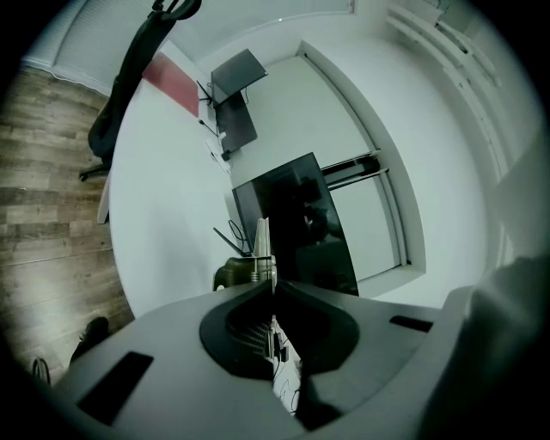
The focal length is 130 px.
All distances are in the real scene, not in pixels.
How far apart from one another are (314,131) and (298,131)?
0.111 meters

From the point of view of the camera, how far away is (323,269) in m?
0.425

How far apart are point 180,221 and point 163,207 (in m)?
0.069

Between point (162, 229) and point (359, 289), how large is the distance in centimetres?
108.8

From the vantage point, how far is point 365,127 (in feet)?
2.331

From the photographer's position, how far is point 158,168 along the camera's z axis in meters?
0.320

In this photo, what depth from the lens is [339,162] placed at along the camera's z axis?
774 millimetres

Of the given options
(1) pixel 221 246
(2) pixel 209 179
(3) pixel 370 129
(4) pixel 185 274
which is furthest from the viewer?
(3) pixel 370 129

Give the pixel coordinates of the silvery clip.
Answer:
[261, 249]

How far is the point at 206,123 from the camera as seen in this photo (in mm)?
656

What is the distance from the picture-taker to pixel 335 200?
0.829 meters

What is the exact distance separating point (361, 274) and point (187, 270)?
40.74 inches

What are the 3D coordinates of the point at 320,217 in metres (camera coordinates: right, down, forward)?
(0.159, -0.002, 0.426)

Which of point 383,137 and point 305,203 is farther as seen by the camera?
point 383,137

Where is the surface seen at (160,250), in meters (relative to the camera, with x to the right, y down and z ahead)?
(-0.299, 0.085, 0.272)

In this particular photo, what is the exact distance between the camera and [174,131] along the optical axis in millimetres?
405

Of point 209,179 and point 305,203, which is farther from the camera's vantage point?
point 209,179

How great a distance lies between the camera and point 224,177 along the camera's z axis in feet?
2.313
